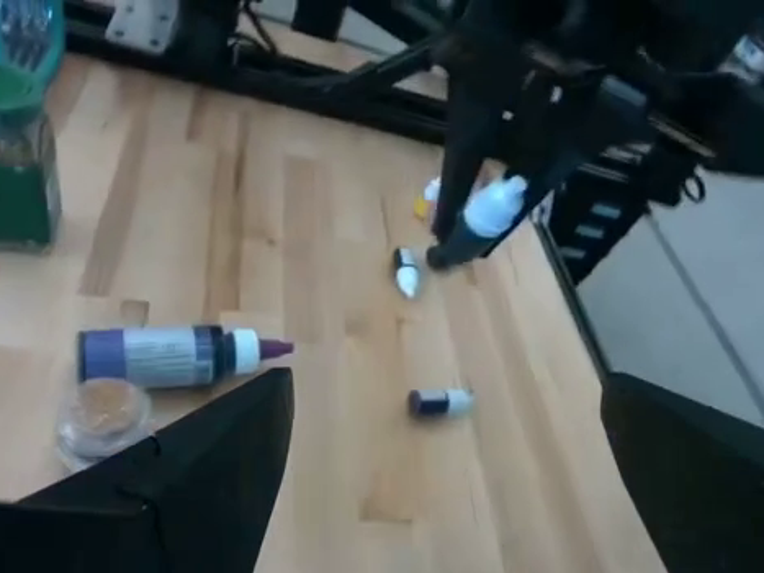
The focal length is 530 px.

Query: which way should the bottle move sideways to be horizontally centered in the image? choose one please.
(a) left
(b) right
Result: b
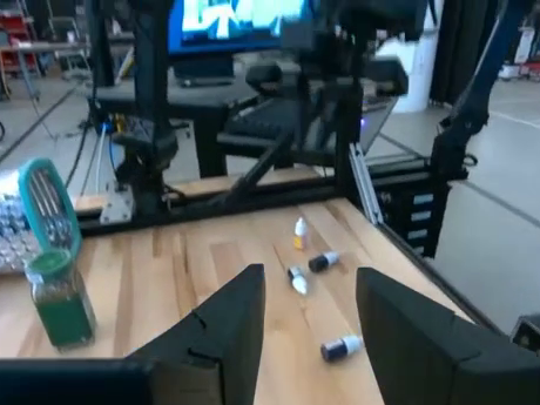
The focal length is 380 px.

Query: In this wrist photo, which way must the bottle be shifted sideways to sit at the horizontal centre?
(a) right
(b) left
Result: a
